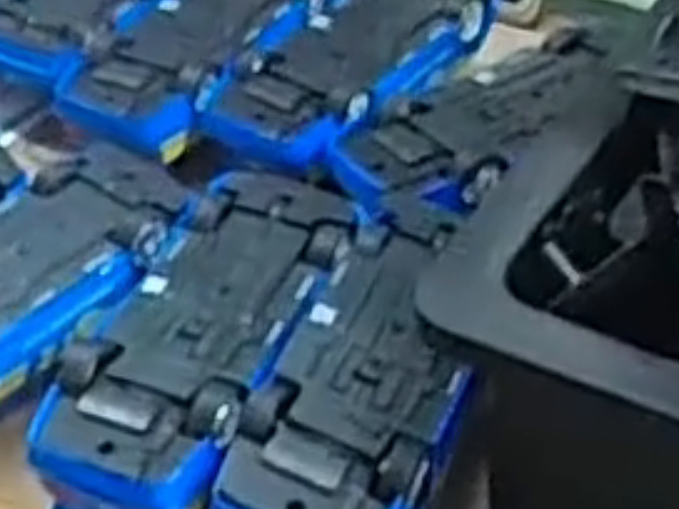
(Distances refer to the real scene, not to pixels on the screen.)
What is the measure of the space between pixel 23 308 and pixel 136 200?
5.6cm

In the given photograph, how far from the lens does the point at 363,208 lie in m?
0.492

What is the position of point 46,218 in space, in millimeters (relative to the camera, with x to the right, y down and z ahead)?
(-92, -11, 489)

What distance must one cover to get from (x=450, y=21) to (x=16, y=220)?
18.6cm

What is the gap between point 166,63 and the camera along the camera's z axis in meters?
0.562

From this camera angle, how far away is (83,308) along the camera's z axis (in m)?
0.463

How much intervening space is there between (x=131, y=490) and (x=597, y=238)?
13.7cm

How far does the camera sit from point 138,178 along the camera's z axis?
502 millimetres

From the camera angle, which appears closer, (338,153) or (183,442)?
(183,442)

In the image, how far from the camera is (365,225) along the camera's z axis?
0.480 m

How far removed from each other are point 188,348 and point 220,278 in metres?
0.031

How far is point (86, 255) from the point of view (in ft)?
1.565

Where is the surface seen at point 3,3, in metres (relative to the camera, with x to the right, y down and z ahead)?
(-0.130, -0.097, 0.594)

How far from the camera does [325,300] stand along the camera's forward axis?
453mm

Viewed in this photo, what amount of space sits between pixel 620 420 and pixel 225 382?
0.121 metres

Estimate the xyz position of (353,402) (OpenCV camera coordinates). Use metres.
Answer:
(0.003, 0.040, 0.427)

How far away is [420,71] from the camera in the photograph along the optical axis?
564 mm

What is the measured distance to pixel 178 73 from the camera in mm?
554
